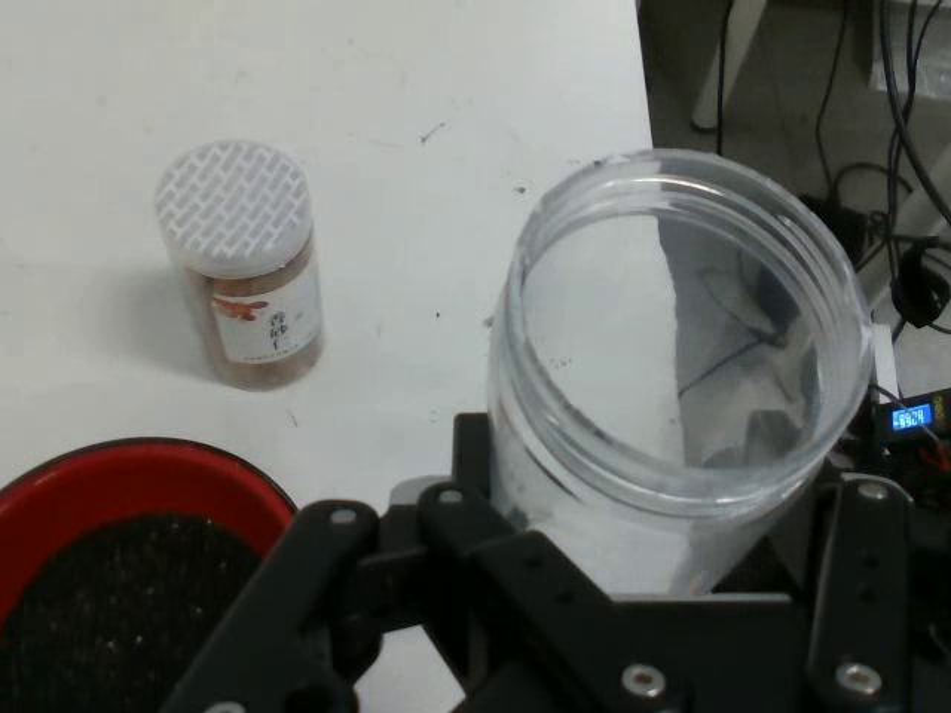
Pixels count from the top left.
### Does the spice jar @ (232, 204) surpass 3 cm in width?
Yes

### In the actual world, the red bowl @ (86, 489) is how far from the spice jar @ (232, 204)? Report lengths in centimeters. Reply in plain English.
Straight-line distance, the red bowl @ (86, 489) to the spice jar @ (232, 204): 13.7 cm.

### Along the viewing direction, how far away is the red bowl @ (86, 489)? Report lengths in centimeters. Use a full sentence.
The range from the camera to the red bowl @ (86, 489) is 38.7 cm.

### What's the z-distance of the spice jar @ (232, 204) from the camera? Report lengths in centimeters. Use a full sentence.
The spice jar @ (232, 204) has a depth from the camera of 38.2 cm.

